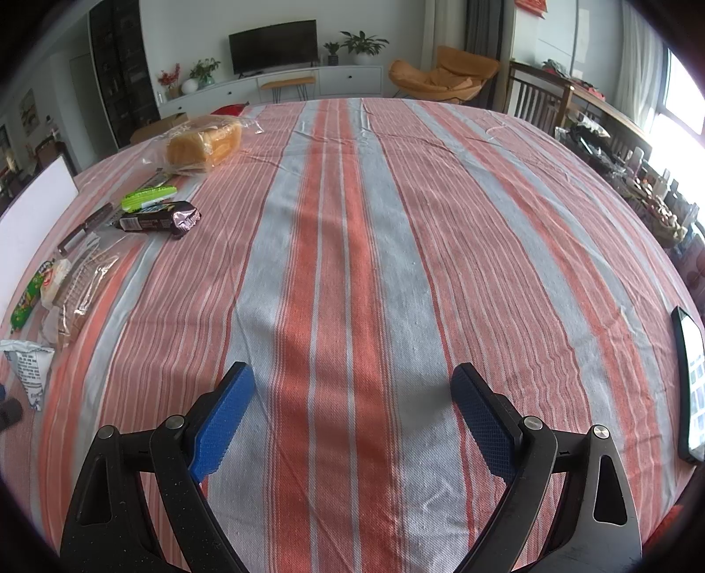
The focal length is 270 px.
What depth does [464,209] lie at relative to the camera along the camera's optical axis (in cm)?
19.8

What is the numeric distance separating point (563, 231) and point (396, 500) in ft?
0.81

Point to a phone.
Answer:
(690, 384)

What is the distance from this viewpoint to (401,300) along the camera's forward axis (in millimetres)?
145

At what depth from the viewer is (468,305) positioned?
0.464ft

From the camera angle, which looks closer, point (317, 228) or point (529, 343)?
point (529, 343)

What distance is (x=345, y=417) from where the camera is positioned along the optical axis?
0.11 m

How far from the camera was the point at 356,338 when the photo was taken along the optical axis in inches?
5.17

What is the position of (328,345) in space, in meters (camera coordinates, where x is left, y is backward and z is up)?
(0.010, -0.129, -0.026)

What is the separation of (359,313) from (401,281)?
0.105 ft

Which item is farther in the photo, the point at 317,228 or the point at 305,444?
the point at 317,228

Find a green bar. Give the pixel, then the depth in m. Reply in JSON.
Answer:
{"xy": [148, 196], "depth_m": 0.192}

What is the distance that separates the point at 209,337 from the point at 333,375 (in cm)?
7.0

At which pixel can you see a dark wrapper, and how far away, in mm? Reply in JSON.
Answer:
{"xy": [161, 221], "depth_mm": 181}

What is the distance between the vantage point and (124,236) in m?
0.20

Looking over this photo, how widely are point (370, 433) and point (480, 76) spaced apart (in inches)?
95.52

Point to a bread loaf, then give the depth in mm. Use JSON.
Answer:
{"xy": [205, 143], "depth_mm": 225}

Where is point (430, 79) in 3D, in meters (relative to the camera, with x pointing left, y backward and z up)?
(-0.638, -1.570, 1.649)

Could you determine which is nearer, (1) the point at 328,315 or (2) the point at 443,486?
(2) the point at 443,486

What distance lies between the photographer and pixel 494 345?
0.12 meters

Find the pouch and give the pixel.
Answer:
(29, 364)

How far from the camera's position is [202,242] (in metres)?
0.18
